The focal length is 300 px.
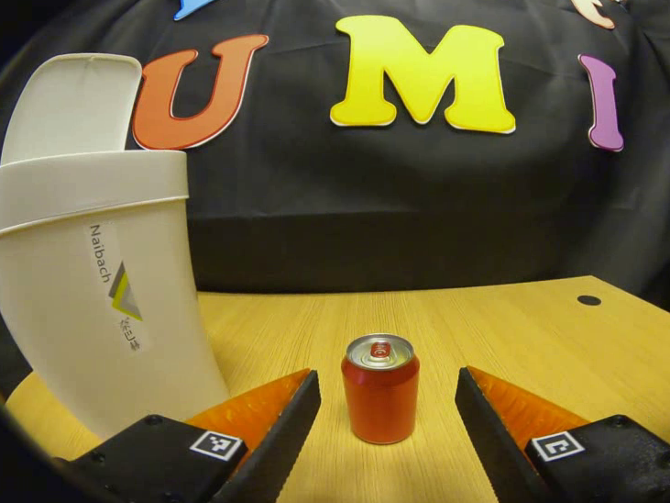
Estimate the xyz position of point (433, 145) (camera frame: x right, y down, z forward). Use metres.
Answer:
(0.159, -0.208, 0.450)

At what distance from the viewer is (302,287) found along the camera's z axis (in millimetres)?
564

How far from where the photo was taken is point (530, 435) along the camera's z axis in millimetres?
64

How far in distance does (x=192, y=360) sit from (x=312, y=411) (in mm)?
165

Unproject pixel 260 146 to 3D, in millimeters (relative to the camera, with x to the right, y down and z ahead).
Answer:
(-141, -210, 488)

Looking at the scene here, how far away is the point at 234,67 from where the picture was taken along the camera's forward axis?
459mm

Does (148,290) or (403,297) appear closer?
(148,290)

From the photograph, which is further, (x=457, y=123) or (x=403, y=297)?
(x=403, y=297)

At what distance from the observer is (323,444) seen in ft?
0.704

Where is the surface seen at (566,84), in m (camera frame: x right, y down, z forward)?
(0.452, -0.411, 0.371)

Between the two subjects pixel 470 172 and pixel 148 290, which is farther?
pixel 470 172

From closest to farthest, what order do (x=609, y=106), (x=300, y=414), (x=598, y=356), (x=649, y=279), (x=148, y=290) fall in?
(x=300, y=414) < (x=148, y=290) < (x=598, y=356) < (x=609, y=106) < (x=649, y=279)

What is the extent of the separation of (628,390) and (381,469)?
0.977 ft

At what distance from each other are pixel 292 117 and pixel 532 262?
562 millimetres

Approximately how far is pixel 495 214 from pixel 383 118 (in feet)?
0.915

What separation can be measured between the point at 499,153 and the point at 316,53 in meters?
0.406

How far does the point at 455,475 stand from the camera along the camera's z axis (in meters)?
0.155

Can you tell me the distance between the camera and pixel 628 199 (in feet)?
1.362

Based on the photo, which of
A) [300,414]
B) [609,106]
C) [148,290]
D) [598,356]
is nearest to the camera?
[300,414]

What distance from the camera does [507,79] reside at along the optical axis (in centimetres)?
39.7

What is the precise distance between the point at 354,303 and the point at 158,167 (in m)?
0.415

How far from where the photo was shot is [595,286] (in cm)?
44.3

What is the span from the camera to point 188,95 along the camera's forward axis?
47.2 centimetres
